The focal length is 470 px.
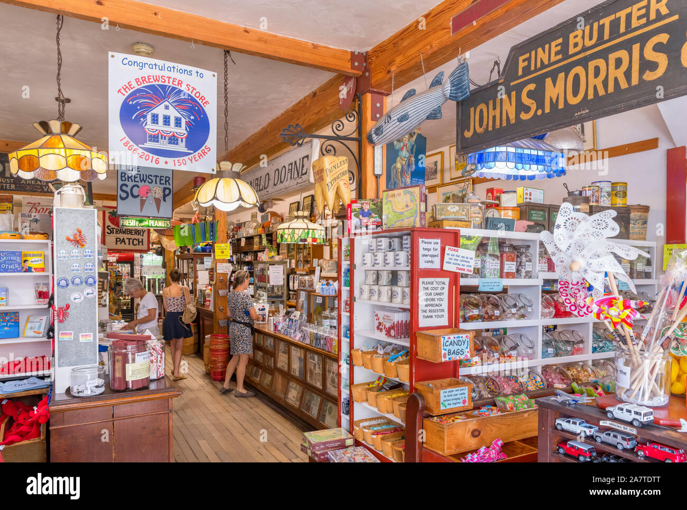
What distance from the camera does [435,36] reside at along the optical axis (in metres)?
3.30

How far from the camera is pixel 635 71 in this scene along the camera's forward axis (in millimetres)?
1930

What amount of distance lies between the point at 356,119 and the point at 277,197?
5106mm

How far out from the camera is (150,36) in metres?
3.91

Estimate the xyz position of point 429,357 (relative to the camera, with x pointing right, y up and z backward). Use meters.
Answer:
(0.55, -0.65, -2.97)

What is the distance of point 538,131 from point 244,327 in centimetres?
505

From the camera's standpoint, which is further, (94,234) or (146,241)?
(146,241)

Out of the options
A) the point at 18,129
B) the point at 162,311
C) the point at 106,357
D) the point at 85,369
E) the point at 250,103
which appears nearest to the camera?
the point at 85,369

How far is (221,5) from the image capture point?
3.31 metres

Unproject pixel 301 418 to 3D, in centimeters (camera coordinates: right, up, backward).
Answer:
(-49, -190, -543)

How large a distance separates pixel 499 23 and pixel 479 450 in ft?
8.63

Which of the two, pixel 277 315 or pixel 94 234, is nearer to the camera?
pixel 94 234

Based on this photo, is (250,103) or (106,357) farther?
(250,103)

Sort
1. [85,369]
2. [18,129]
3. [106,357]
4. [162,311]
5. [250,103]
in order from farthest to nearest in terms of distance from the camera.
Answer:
1. [162,311]
2. [18,129]
3. [250,103]
4. [106,357]
5. [85,369]

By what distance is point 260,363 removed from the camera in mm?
6781

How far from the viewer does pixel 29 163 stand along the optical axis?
3.25m

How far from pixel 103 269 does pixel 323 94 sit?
5061 millimetres

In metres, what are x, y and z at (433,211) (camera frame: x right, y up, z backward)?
(0.70, 0.34, -3.65)

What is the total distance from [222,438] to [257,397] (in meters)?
1.56

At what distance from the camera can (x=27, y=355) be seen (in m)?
4.43

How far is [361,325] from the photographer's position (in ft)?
12.5

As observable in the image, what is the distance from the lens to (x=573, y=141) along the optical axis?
3.48m

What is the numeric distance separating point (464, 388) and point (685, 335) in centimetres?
137
